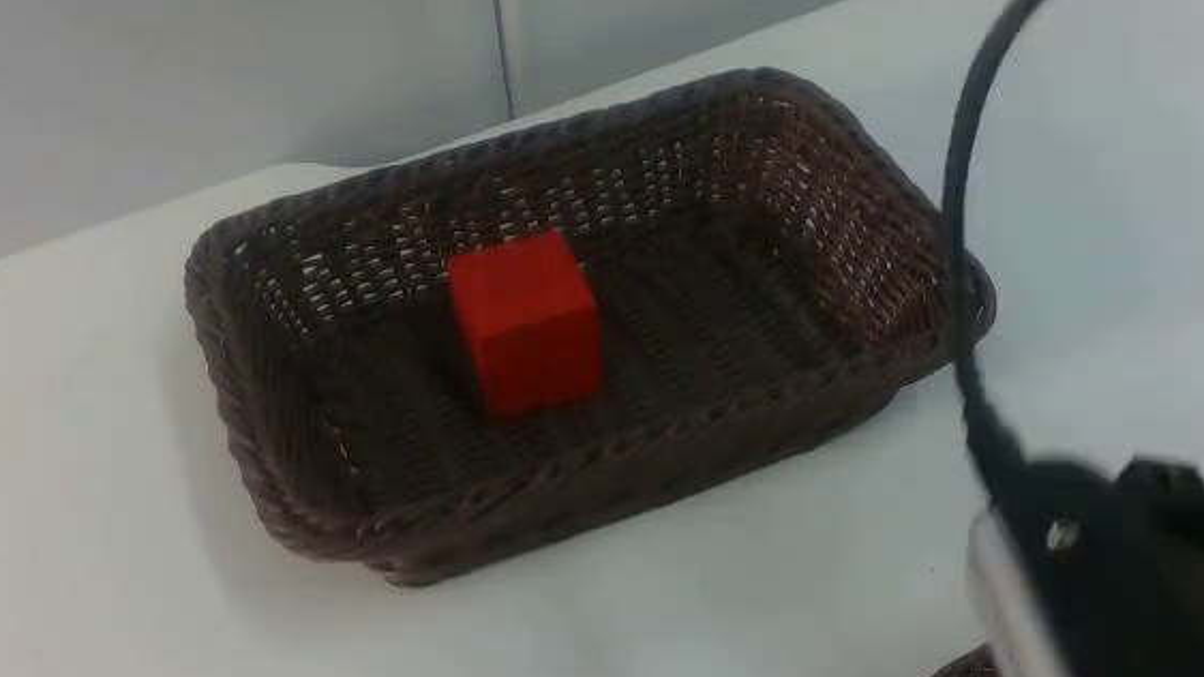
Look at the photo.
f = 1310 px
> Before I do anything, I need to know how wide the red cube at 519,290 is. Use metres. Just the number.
0.053
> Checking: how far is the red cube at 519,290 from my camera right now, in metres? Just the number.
0.518
